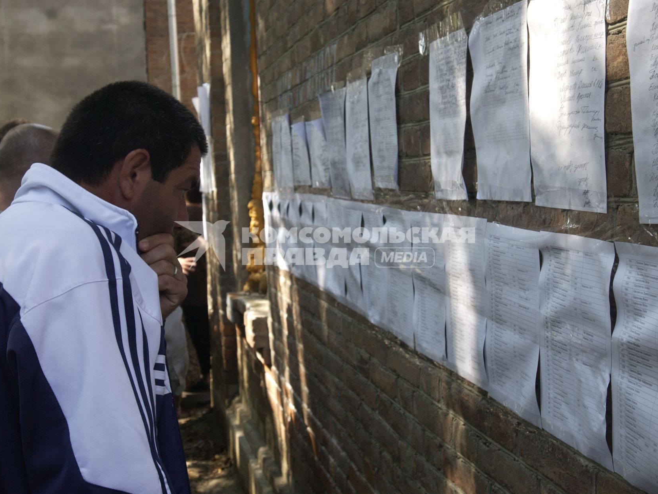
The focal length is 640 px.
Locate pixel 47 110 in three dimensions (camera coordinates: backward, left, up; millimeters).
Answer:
(-15877, 7006, 3392)

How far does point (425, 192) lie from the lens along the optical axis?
2.02 m

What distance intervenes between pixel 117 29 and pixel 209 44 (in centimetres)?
1201

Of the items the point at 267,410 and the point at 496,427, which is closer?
the point at 496,427

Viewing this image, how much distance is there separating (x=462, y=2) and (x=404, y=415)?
136 centimetres

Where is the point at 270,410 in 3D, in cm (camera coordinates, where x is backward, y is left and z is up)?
(-443, 40, -113)

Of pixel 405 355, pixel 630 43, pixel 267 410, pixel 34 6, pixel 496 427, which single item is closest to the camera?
pixel 630 43

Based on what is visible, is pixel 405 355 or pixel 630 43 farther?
pixel 405 355

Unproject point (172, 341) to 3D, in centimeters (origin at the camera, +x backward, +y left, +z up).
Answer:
(-388, 95, -58)

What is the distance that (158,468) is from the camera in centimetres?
126

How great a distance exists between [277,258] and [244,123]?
5.65ft

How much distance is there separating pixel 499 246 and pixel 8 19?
17187 millimetres

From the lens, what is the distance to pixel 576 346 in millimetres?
1335

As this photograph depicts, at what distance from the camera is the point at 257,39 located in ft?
13.7

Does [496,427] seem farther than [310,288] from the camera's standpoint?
No

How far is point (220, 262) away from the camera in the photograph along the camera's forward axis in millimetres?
5913

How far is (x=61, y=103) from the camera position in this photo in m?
16.0

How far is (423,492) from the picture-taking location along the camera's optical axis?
2118mm

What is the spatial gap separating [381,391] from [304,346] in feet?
3.62

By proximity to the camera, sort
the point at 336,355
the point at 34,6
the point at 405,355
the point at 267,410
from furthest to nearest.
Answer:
the point at 34,6
the point at 267,410
the point at 336,355
the point at 405,355

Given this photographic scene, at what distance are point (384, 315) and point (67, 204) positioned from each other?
130 centimetres

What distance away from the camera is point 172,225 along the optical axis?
5.72 feet

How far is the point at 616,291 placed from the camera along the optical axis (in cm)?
120
